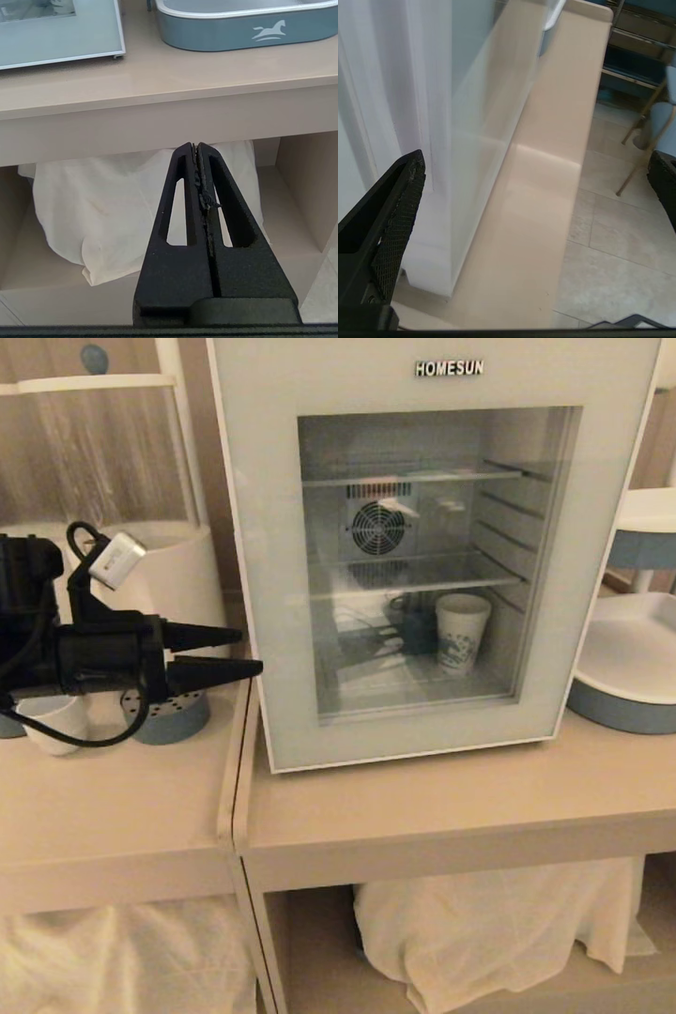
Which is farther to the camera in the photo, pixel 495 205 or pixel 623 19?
pixel 623 19

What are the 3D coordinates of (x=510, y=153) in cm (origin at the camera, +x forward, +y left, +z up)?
(44.3, -0.6, 2.2)

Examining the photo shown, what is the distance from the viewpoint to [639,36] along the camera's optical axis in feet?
6.47

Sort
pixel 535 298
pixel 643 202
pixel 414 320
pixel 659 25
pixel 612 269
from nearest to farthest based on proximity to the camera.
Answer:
pixel 414 320 < pixel 535 298 < pixel 612 269 < pixel 643 202 < pixel 659 25

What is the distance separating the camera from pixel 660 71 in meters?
2.04

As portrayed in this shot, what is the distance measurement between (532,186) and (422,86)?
11.98 inches

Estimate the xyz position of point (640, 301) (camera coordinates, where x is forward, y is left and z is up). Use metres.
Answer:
(1.303, -0.581, -0.578)

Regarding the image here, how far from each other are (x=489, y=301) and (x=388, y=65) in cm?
25.6

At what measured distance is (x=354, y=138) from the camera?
0.14m

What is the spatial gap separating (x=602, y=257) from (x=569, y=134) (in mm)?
1081

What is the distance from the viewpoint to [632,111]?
7.219 ft

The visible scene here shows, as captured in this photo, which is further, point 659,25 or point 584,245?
point 659,25

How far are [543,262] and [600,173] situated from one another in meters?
1.50

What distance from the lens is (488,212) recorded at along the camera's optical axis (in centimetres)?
37.0

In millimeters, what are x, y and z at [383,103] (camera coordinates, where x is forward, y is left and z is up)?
(123, 49, 26)

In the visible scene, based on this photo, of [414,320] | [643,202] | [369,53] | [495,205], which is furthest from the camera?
[643,202]

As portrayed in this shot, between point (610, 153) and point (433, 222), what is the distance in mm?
1829

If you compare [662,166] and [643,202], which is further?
[643,202]

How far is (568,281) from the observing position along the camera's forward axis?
1288 millimetres

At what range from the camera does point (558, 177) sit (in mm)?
425

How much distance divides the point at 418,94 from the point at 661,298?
60.50 inches

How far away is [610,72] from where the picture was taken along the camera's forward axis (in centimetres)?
204.8

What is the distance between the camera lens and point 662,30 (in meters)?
1.93
